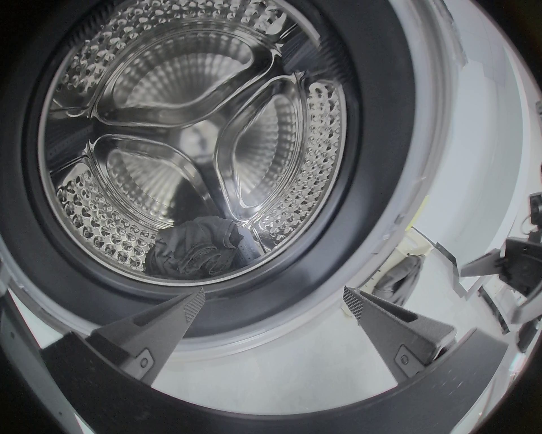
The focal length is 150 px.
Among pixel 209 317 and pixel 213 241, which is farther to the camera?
pixel 213 241

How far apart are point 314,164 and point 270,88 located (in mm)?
197

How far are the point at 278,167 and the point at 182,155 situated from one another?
0.781 ft

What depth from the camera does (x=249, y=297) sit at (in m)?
0.17

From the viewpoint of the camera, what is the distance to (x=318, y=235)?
0.585 ft

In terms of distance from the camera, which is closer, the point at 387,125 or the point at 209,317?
the point at 387,125

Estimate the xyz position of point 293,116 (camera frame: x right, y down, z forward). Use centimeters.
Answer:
(5.4, -24.0, 31.0)

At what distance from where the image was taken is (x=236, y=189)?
37.2cm

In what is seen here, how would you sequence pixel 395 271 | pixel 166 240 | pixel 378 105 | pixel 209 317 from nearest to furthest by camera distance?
pixel 378 105
pixel 209 317
pixel 166 240
pixel 395 271

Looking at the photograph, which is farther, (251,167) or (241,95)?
(251,167)

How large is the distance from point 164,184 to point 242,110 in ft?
0.80

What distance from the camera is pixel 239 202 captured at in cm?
39.9

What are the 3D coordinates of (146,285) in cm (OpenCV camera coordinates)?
(-15.4, 8.5, 13.8)

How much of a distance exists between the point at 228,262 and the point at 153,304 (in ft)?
0.42

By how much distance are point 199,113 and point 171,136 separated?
7.5 cm

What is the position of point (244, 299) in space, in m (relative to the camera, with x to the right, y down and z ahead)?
(-0.034, 0.106, 0.172)

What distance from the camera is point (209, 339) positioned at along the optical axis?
12.4 cm

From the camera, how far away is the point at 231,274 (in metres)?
0.20

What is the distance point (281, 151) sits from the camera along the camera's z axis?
361 millimetres

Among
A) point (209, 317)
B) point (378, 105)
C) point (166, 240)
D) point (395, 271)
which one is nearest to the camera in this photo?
point (378, 105)

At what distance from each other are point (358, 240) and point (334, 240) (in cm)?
2.9

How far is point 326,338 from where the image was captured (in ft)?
1.35

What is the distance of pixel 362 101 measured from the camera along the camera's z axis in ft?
0.29
